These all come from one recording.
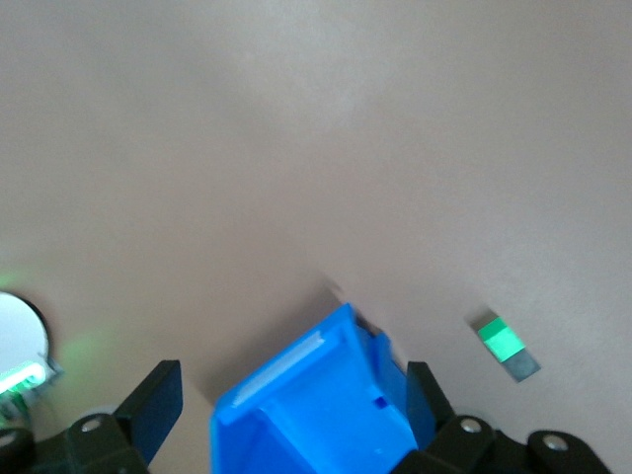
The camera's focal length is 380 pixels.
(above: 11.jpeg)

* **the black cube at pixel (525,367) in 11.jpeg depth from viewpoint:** 503 millimeters
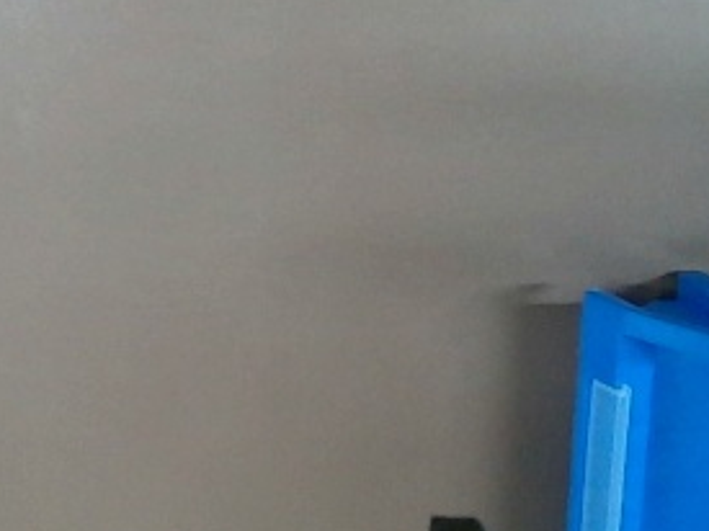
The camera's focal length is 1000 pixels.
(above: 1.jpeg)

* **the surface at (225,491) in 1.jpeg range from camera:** 643 millimeters
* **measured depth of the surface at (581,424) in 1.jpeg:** 621 millimeters
